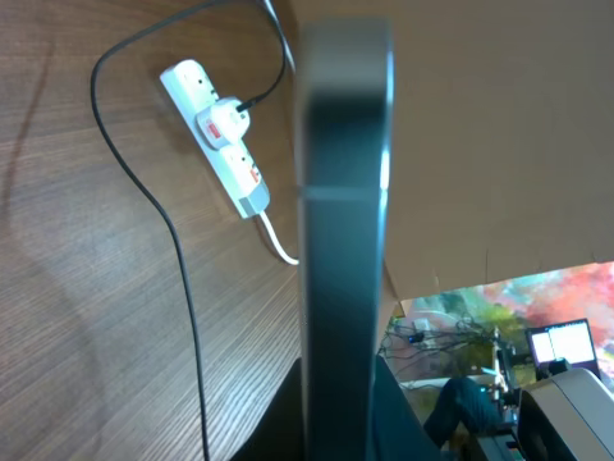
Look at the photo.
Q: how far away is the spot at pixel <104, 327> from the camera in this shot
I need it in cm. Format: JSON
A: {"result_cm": 37.2}
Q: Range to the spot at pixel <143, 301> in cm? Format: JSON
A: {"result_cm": 41.0}
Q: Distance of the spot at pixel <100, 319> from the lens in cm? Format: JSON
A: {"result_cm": 37.0}
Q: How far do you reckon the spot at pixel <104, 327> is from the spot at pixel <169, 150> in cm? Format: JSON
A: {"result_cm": 21.0}
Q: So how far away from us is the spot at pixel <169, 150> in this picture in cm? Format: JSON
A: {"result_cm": 48.5}
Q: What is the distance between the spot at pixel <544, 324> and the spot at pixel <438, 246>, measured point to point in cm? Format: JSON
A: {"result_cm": 178.4}
